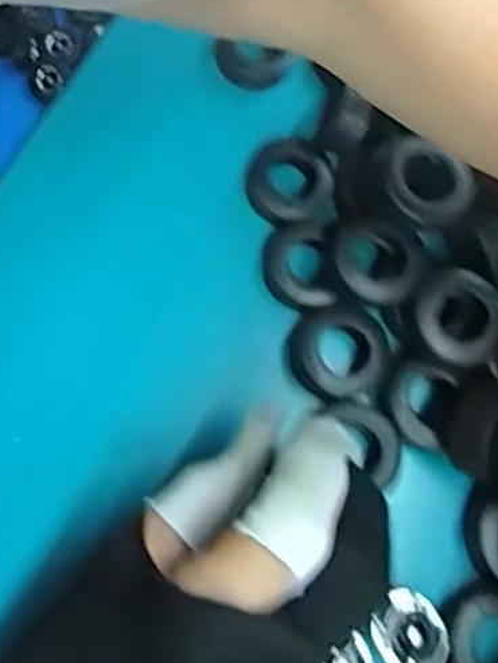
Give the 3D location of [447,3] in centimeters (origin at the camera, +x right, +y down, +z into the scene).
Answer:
(5.1, -8.5, 18.8)

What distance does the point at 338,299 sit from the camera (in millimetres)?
317

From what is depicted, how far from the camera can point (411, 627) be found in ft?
0.972

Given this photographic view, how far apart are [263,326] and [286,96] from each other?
0.346ft

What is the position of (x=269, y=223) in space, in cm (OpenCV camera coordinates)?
(0.9, -4.9, 32.9)

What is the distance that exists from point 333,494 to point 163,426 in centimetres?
10.3

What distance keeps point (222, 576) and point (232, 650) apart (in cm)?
1.7

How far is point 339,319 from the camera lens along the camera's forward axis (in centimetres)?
31.5

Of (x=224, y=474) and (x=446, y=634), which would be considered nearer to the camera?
(x=224, y=474)

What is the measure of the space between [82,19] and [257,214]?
0.394 meters

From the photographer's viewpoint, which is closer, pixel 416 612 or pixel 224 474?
pixel 224 474

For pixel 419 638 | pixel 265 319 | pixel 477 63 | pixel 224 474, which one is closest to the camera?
pixel 477 63

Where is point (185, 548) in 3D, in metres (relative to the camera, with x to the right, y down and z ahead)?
(-0.021, 0.065, 0.246)

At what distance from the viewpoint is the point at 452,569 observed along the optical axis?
0.316m

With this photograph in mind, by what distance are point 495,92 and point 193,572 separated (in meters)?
0.154

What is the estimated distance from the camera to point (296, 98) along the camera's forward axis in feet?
1.095

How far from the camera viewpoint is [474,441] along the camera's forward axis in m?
0.304

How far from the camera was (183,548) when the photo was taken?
9.68 inches

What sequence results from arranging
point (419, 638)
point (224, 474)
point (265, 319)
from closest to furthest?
point (224, 474) < point (419, 638) < point (265, 319)

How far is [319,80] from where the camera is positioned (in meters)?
0.339

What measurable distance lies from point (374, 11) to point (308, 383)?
15.7 centimetres

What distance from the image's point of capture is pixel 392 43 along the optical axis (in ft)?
0.679

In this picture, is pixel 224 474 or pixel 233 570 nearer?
pixel 233 570
